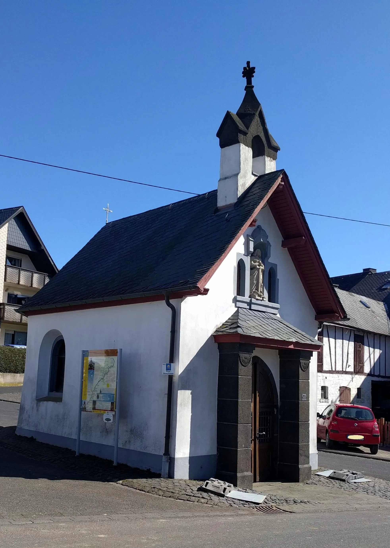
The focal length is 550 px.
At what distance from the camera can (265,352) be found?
1274 centimetres

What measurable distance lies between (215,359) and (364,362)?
21.3 metres

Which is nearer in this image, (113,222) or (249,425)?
(249,425)

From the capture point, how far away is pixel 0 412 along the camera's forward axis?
2119cm

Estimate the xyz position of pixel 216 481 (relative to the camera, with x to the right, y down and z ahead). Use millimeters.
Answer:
(406, 3953, 10555)

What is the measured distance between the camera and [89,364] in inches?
497

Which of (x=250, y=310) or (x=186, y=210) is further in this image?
(x=186, y=210)

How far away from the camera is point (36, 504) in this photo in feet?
27.5

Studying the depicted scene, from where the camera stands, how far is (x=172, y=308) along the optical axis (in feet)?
37.0

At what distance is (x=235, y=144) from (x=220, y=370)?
5925mm

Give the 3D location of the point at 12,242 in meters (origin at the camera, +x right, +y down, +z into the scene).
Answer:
(-12.30, -2.10, 37.38)

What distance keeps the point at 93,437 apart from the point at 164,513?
486cm

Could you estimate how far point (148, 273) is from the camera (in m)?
12.8

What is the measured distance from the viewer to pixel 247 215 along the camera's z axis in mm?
12438

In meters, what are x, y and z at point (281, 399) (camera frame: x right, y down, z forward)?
(2.01, 2.91, 12.84)

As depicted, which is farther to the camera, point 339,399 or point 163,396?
point 339,399

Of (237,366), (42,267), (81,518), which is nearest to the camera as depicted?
(81,518)

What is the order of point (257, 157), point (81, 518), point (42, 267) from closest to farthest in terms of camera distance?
point (81, 518)
point (257, 157)
point (42, 267)

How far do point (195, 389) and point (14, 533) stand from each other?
5.20 meters

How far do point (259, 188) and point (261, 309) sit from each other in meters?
2.93

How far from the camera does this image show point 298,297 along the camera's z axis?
48.0 feet

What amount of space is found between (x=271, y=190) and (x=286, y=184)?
2.35ft

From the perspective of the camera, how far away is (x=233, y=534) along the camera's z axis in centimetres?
729
